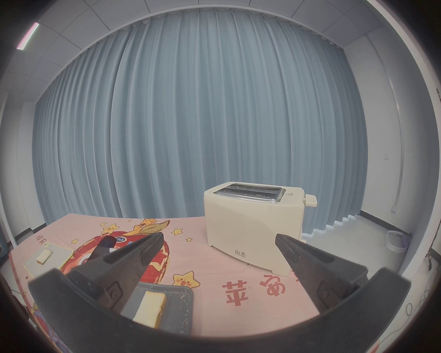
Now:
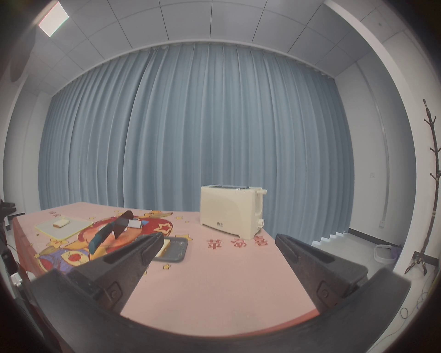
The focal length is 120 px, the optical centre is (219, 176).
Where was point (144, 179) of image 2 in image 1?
[136, 173]
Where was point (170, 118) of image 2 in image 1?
[158, 96]
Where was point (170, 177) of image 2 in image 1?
[166, 167]
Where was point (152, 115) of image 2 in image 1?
[136, 97]
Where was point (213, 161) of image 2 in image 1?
[215, 143]
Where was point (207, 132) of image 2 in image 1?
[205, 108]
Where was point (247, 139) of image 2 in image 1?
[255, 113]
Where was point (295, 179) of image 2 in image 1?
[311, 159]
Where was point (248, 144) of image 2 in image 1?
[256, 119]
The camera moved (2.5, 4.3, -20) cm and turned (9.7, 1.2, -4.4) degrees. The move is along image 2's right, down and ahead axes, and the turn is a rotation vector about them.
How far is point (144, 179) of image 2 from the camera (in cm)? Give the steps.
In image 1: (136, 173)
Lens distortion: too large to triangulate
Depth ≈ 108.7 cm
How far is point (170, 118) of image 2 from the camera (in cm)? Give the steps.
In image 1: (158, 96)
Lens distortion: too large to triangulate
Depth ≈ 111.4 cm
